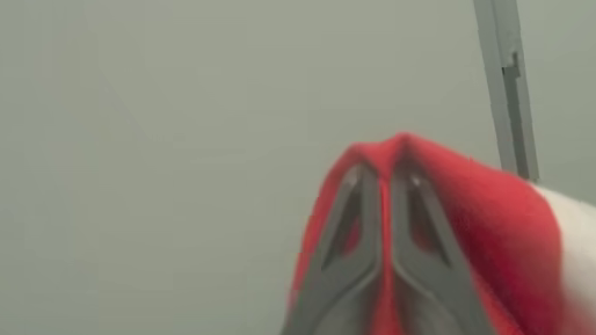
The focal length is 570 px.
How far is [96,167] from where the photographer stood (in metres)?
0.575

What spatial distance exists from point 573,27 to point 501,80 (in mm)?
136

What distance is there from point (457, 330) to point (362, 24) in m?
0.588

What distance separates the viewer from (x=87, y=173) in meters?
0.574

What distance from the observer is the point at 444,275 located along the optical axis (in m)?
0.072

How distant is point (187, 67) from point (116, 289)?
0.760 feet

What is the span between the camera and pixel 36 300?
588mm

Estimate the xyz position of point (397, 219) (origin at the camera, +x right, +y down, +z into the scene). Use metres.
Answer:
(0.014, 0.008, 0.082)

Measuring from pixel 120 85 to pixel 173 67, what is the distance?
0.050 m

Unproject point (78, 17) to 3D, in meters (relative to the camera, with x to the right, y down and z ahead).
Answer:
(-0.193, -0.134, 0.538)

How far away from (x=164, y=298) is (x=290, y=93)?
0.821 ft

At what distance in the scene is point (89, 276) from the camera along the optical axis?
23.54 inches

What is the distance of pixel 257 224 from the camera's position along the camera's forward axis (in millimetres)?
641

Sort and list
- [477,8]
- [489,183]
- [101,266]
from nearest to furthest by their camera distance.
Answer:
[489,183] → [101,266] → [477,8]

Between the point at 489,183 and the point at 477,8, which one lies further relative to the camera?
the point at 477,8

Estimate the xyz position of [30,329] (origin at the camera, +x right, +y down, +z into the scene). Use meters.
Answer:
(-0.250, 0.153, 0.592)

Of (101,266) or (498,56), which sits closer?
(101,266)

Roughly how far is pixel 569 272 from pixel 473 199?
1.9 cm

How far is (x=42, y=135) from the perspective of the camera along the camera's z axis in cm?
55.3

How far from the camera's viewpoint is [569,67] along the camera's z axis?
73.4 centimetres

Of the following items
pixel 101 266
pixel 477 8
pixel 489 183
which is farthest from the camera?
pixel 477 8

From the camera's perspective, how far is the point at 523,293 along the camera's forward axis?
3.44 inches

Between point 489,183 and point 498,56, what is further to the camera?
point 498,56
